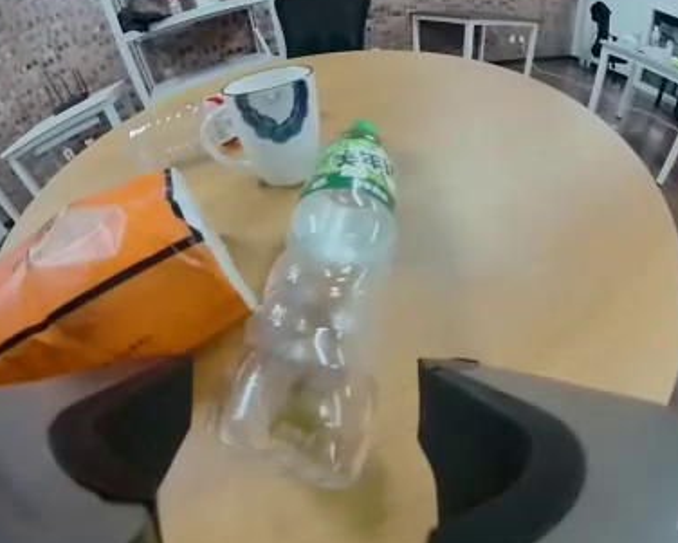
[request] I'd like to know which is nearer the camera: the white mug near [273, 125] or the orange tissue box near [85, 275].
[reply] Should be the orange tissue box.
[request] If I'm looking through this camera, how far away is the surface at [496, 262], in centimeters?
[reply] 16.9 cm, roughly.
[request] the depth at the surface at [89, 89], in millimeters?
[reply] 1333 mm, roughly.
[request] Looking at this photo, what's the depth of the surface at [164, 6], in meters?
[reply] Its depth is about 1.172 m.
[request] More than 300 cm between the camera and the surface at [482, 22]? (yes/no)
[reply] No.
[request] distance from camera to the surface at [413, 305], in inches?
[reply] I'd say 6.2 in.
